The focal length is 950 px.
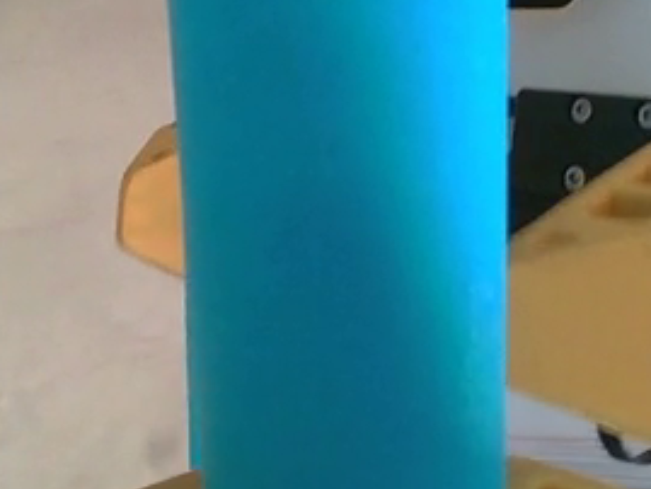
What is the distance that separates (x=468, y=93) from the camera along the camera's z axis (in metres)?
0.060

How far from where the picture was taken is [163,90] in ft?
1.422

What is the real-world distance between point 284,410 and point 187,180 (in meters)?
0.017

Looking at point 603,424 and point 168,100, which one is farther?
point 168,100

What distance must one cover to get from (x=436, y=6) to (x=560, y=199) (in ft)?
0.506

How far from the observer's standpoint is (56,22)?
1.211ft

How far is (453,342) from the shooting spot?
0.210ft

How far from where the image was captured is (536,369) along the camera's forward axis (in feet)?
0.432

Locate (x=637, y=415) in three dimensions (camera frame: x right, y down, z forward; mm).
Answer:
(43, 23, 132)

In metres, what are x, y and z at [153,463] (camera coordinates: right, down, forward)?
(-0.074, 0.094, 0.420)

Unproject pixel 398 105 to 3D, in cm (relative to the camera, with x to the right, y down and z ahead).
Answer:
(0.4, -0.9, 5.8)

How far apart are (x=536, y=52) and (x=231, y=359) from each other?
0.545 ft

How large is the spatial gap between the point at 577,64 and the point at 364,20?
0.166 meters

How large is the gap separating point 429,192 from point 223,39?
1.6 cm

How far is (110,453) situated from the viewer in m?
0.394

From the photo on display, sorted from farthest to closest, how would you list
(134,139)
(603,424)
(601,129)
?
(134,139) → (601,129) → (603,424)

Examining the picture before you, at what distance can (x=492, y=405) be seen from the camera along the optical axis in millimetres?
68

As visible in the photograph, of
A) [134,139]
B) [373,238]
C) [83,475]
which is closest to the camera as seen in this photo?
[373,238]

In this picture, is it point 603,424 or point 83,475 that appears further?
point 83,475

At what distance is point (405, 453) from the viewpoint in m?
0.064

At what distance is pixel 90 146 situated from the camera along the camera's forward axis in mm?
386

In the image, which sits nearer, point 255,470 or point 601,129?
point 255,470
